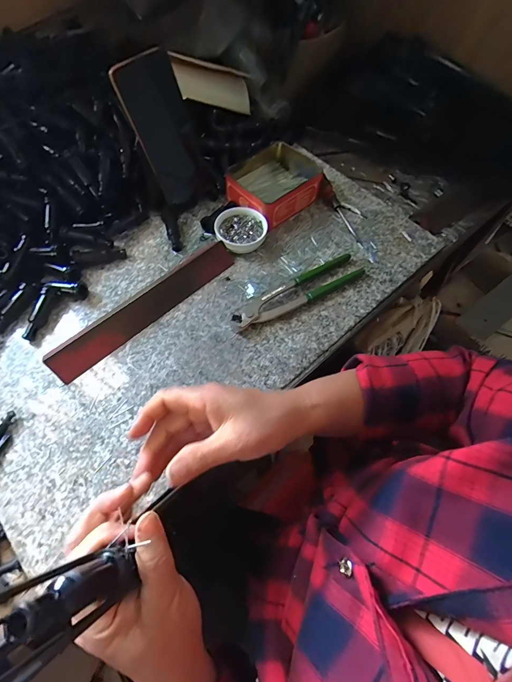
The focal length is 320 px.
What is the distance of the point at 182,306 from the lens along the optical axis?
414mm

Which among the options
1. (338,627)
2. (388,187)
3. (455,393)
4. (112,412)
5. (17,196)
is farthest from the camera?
(388,187)

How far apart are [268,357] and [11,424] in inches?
11.38

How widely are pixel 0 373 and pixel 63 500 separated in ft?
0.56

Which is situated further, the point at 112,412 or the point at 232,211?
the point at 232,211

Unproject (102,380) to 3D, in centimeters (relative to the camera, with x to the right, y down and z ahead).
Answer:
(-17.7, 4.6, 36.1)

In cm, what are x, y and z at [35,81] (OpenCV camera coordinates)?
(-28.4, -33.4, 40.7)

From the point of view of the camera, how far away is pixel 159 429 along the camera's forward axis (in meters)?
0.26

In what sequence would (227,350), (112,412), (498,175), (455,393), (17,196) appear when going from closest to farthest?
(455,393)
(112,412)
(227,350)
(17,196)
(498,175)

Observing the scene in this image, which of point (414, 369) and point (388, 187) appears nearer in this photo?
point (414, 369)

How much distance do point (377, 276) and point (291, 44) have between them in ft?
1.68

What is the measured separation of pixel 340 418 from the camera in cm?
27.9

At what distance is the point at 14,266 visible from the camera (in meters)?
0.40

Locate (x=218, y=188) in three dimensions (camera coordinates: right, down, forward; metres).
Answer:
(-0.059, -0.242, 0.504)

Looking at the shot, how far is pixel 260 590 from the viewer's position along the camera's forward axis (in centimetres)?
38.9

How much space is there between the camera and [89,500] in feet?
1.00

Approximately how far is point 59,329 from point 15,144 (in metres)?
0.25

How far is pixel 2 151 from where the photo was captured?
16.32 inches

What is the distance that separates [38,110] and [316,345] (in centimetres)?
47.7

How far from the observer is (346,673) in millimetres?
194

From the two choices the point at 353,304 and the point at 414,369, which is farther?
the point at 353,304

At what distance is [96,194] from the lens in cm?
43.5

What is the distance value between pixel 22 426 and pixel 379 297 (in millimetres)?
455
